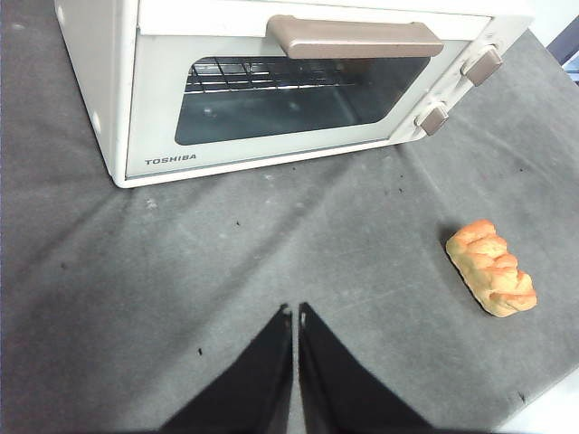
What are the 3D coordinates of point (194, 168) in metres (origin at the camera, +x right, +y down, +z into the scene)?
(-0.088, -0.042, 0.357)

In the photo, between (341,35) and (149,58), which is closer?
(149,58)

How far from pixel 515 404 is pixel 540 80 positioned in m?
0.67

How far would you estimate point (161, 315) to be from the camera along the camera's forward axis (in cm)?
31.9

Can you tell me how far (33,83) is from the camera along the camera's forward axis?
380mm

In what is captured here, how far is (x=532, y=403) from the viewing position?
1.346ft

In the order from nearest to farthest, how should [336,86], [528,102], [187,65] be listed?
[187,65], [336,86], [528,102]

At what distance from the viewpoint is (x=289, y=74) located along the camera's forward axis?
465mm

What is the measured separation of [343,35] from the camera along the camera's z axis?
0.26 metres

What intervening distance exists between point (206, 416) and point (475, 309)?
1.434ft

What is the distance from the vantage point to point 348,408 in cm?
7.0

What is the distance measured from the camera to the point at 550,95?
795 mm

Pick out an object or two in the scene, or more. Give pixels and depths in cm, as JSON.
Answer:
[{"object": "beige handle", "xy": [357, 38], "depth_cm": 26.1}, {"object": "bread", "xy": [490, 268], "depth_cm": 42.7}]

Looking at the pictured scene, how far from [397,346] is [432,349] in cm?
4.0

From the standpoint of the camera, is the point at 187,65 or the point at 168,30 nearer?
the point at 168,30

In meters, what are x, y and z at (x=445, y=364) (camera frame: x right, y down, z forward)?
(0.143, 0.141, 0.395)

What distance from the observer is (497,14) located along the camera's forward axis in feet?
1.12

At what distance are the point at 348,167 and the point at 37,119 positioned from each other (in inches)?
12.39
